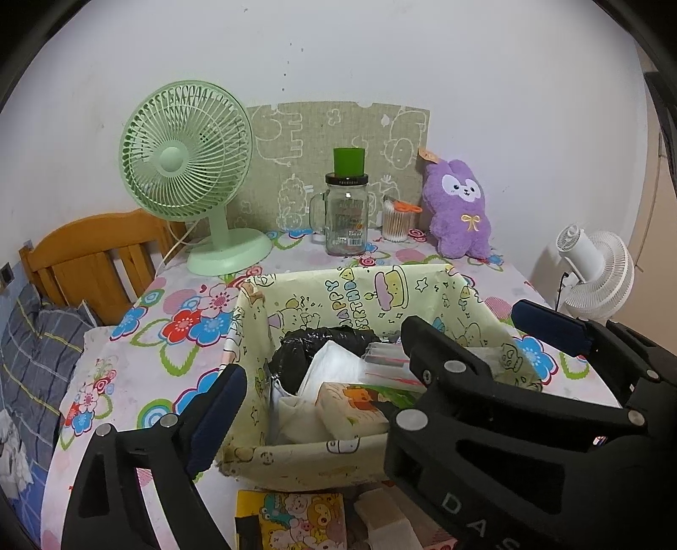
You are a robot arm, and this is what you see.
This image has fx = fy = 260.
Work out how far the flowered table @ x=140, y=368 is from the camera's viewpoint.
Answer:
9.4 inches
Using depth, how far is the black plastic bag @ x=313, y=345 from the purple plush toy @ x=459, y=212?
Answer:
15.1 inches
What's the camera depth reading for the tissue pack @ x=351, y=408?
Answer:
5.6 inches
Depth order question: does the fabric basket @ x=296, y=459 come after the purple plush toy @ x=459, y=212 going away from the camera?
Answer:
No
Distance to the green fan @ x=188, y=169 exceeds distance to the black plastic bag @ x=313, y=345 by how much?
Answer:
2.2 inches
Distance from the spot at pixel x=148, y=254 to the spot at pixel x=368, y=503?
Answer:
28.2 inches
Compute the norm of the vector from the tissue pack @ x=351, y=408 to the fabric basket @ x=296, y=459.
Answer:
2.1 inches
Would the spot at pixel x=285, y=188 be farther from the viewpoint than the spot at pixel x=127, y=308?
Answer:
No
